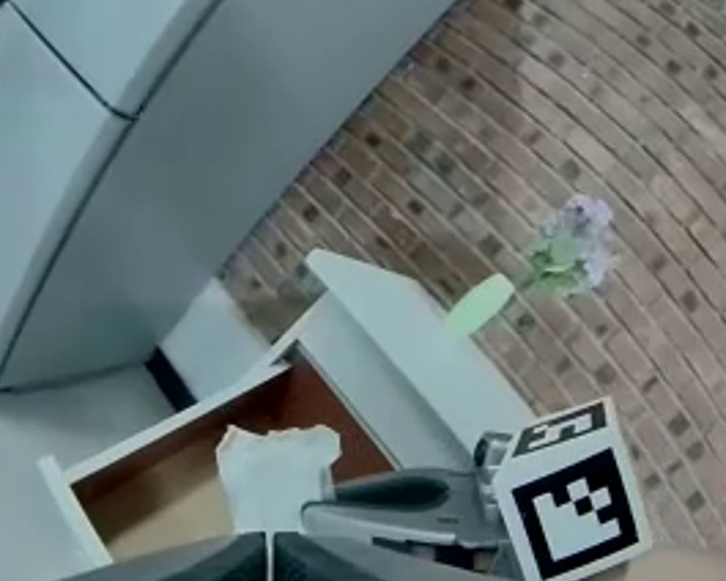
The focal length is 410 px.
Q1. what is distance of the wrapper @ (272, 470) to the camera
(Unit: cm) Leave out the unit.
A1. 24.5

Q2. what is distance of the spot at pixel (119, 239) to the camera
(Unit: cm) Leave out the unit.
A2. 68.3

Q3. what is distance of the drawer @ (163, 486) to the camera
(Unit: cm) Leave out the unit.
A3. 40.3

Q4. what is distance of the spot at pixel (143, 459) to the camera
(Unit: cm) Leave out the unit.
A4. 36.5

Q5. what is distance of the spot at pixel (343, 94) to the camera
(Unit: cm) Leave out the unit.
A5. 89.2

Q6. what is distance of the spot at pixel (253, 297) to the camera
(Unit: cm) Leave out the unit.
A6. 113.2

